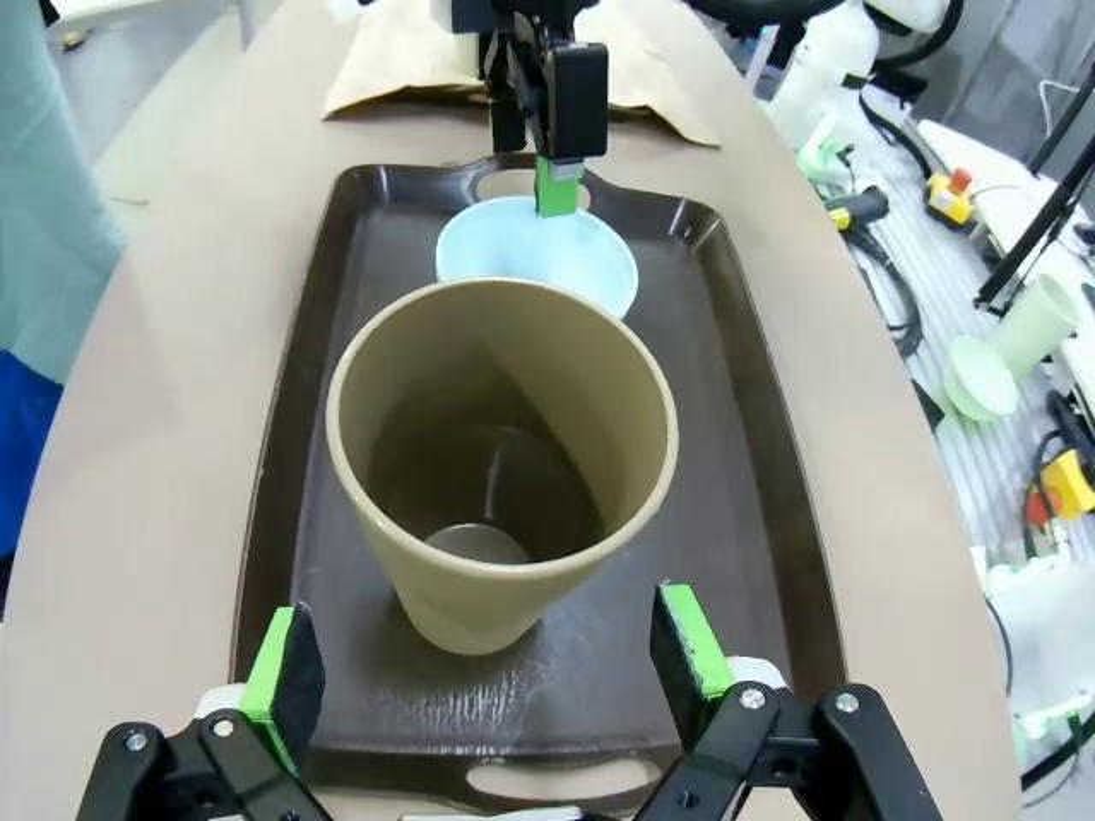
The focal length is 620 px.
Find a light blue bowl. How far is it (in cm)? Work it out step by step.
Position in the image: (497, 238)
Endpoints: (443, 230), (636, 269)
Span in the image = √((636 - 443)² + (269 - 230)²) = 197 px
True span ≈ 11.1 cm
Depth = focal length · true span / span in the image = 620 · 11.1 / 197 = 34.9 cm
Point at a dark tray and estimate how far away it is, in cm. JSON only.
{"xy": [416, 714], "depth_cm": 24.9}
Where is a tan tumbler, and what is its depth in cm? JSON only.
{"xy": [503, 419], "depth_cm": 23.1}
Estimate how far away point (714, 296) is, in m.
0.42
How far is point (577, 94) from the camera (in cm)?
26.9
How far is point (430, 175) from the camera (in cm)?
41.6
